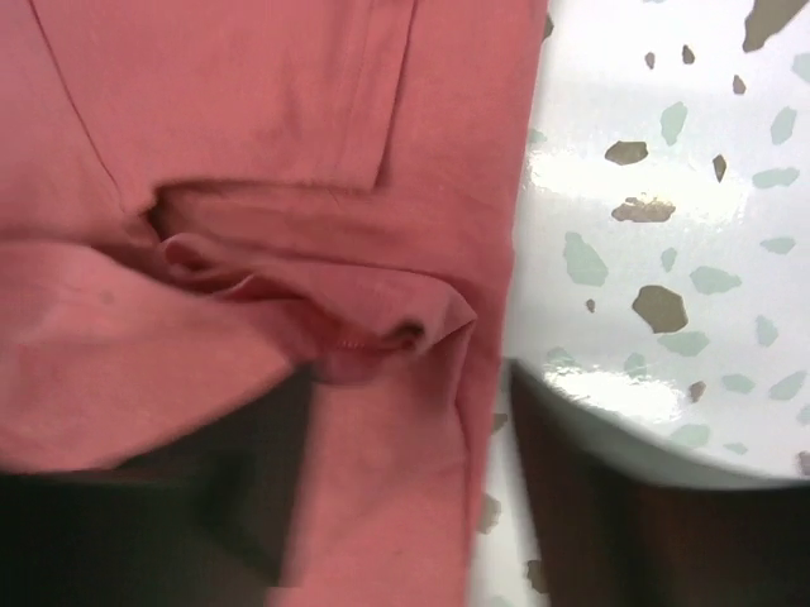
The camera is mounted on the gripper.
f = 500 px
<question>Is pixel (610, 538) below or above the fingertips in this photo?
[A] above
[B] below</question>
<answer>B</answer>
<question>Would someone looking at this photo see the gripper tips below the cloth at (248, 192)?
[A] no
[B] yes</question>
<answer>B</answer>
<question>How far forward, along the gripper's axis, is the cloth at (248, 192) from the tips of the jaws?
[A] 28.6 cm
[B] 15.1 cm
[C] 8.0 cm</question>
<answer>C</answer>
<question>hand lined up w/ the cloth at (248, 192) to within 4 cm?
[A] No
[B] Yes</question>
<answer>A</answer>
